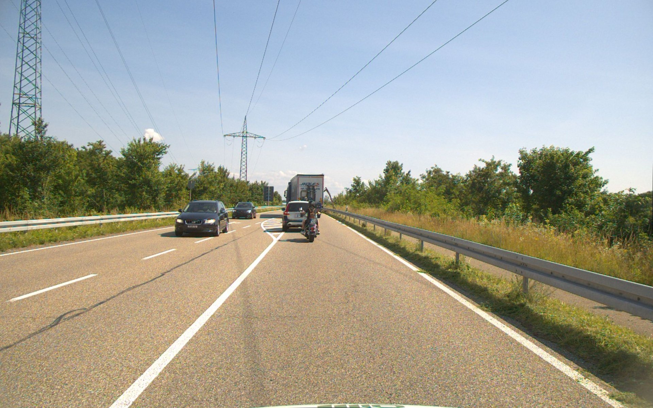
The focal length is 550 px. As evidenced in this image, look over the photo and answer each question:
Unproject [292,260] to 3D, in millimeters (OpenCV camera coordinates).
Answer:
(-1007, 1473, 14115)

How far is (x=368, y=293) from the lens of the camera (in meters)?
9.06

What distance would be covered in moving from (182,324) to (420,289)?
175 inches

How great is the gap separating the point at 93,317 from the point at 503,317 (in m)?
5.40

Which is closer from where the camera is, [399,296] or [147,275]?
[399,296]

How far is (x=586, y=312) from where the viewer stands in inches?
299

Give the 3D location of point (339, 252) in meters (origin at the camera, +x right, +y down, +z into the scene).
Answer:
(0.22, 1.49, 16.46)

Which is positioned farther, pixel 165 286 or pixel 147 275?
pixel 147 275

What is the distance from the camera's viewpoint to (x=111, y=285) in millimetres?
9730

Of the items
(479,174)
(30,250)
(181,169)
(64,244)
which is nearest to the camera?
(30,250)

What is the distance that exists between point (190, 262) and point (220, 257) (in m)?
1.38

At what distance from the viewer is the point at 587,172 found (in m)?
35.4

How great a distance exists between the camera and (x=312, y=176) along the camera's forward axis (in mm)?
52564

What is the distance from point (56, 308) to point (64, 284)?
7.11 ft

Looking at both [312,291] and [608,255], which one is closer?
[312,291]

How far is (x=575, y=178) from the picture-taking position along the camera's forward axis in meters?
33.8

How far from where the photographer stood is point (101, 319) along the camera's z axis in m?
6.89

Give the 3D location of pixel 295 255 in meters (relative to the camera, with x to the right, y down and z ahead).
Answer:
(-1.01, 1.47, 15.38)

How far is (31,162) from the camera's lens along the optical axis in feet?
99.8

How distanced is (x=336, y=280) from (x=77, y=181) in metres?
33.9

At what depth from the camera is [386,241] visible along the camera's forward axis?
68.6ft

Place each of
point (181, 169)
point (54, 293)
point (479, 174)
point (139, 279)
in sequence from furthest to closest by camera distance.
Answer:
point (181, 169) → point (479, 174) → point (139, 279) → point (54, 293)

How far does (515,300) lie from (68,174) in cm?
3703
